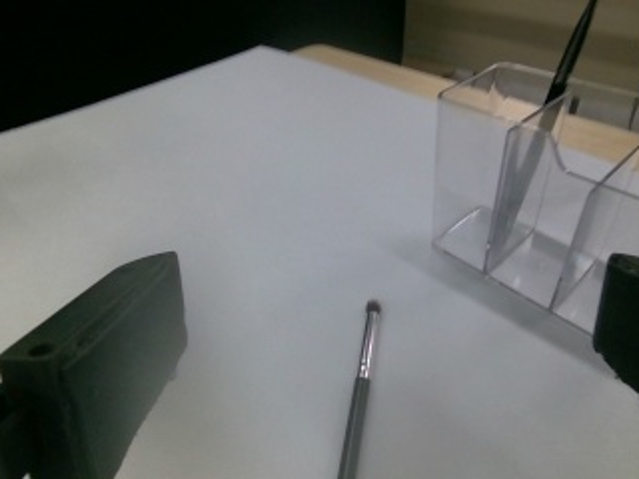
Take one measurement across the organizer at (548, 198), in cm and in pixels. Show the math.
Physical size ≈ 11.6 cm
Opposite edges: (562, 316), (614, 91)
Size in the image = √((614 − 562)² + (316 − 91)²) = 231 px
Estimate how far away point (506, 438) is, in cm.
18.7
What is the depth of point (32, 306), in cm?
26.8
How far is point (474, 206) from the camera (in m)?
0.237
